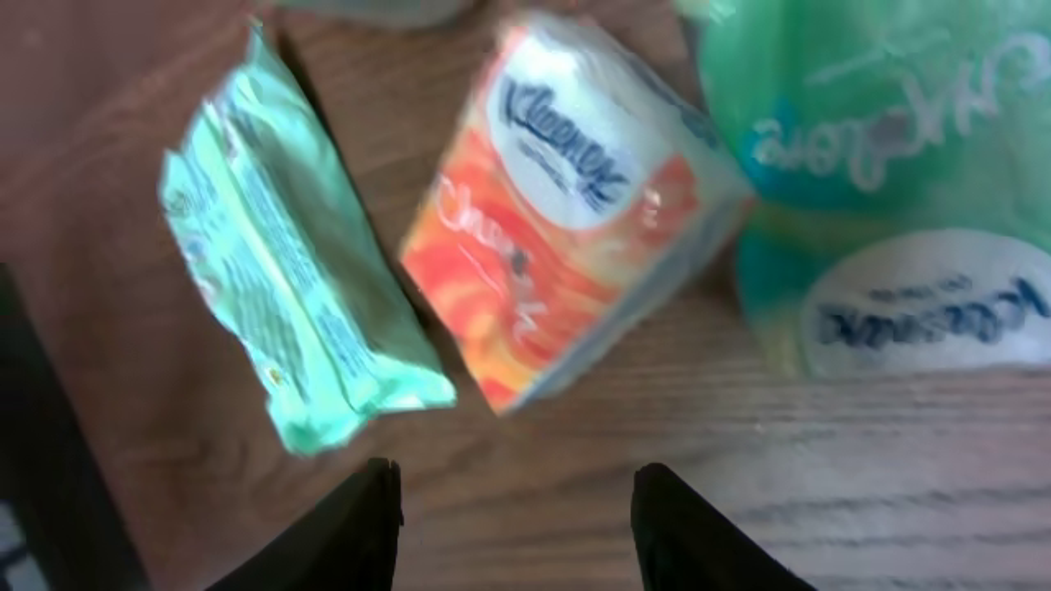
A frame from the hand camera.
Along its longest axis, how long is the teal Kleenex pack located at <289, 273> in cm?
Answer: Measured along its longest side, the teal Kleenex pack located at <289, 273> is about 11.2 cm.
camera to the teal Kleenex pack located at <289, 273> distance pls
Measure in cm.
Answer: The z-distance from the camera to the teal Kleenex pack located at <289, 273> is 15.8 cm.
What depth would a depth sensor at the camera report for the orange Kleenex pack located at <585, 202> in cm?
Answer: The orange Kleenex pack located at <585, 202> appears at a camera distance of 9.3 cm.
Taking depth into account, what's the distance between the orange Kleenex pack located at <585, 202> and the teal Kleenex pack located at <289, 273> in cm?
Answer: The teal Kleenex pack located at <289, 273> lies at a distance from the orange Kleenex pack located at <585, 202> of about 10.4 cm.
